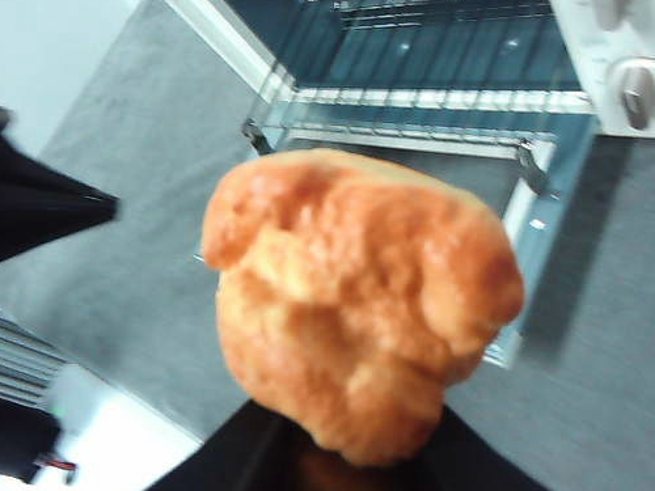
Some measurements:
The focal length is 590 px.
Next: the point at (155, 415) or the golden-brown bread at (356, 296), which is closer to the camera? Tell me briefly.
=> The nearer one is the golden-brown bread at (356, 296).
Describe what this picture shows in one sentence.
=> A gripper holds a lumpy, golden-brown piece of bread above a grey surface, with a small open toaster oven behind it.
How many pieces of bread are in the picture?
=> There is one piece of bread.
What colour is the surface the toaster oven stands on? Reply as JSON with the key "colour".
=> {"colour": "grey"}
